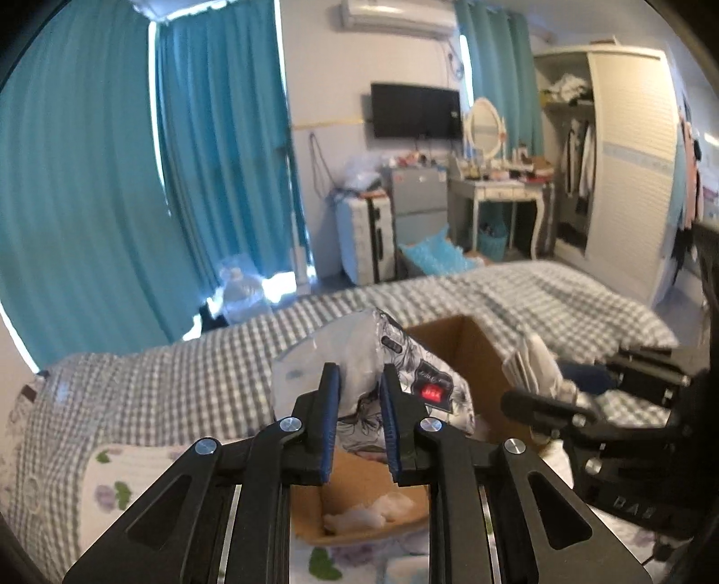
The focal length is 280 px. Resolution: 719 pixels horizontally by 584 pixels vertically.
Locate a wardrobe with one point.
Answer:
[628, 157]

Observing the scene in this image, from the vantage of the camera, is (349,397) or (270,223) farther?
(270,223)

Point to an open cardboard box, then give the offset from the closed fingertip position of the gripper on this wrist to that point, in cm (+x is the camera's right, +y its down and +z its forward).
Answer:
[466,345], offset (13.1, 1.7, 17.9)

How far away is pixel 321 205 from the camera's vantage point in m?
1.886

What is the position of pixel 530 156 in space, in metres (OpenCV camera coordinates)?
(1.596, -1.341, 1.917)

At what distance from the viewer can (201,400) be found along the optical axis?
0.349 metres

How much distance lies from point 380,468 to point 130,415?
1.325 ft

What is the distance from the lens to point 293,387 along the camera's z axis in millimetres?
124

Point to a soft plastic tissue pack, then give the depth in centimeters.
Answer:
(381, 360), 11.4 centimeters

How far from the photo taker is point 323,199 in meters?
1.870

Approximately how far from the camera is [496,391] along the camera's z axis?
254 mm

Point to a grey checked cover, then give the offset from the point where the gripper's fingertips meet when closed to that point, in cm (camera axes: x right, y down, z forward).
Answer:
(201, 372), offset (-25.3, 8.0, 26.4)

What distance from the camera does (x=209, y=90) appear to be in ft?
4.244

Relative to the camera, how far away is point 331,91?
58.60 inches

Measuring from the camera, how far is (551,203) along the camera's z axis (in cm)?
178.6

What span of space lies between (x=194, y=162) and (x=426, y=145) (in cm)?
168.9

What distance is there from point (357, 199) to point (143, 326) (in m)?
1.365

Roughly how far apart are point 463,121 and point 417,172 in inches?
30.00

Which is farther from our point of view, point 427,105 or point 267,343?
point 427,105

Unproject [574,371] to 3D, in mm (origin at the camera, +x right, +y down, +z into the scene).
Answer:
(137, 44, 130)

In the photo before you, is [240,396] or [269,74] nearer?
[240,396]
